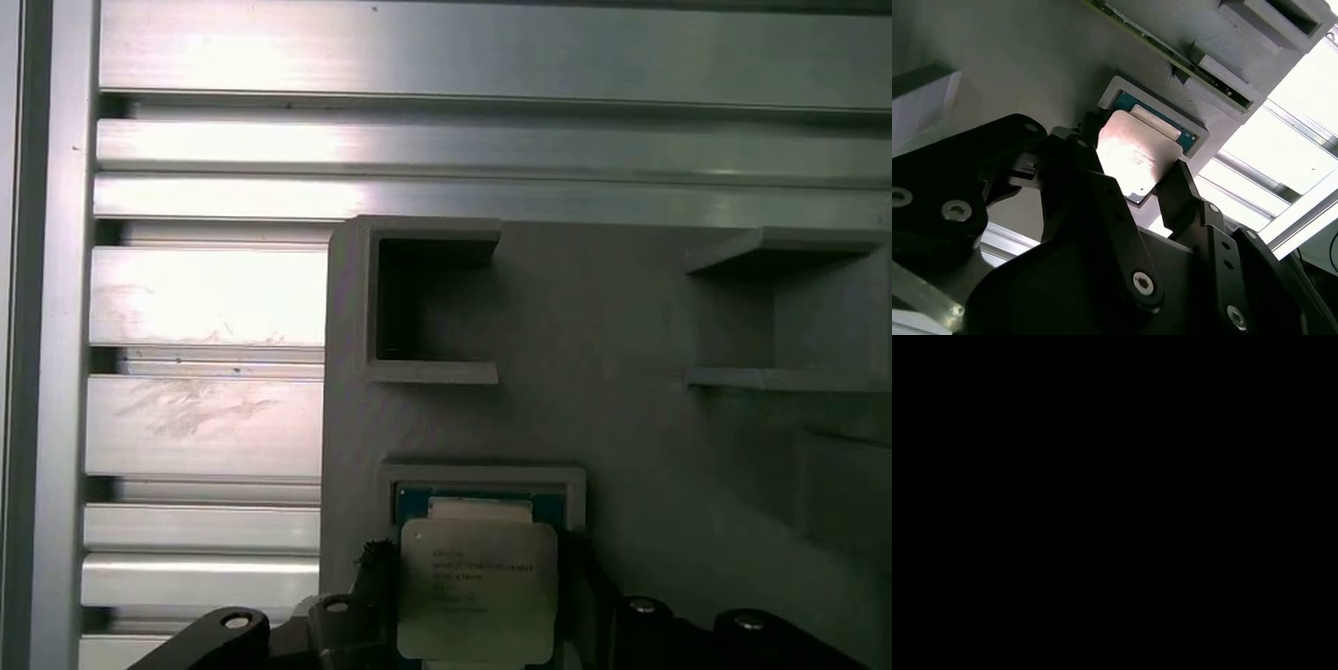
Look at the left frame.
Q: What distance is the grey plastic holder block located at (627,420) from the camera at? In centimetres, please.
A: 16.5 centimetres
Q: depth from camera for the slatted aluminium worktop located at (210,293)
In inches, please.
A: 6.7 inches
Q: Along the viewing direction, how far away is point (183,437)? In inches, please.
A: 6.7 inches
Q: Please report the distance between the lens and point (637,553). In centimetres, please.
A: 16.4 centimetres
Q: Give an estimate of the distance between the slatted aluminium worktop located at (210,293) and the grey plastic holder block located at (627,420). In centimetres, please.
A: 13.3 centimetres
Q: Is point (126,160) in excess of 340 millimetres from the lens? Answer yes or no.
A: no
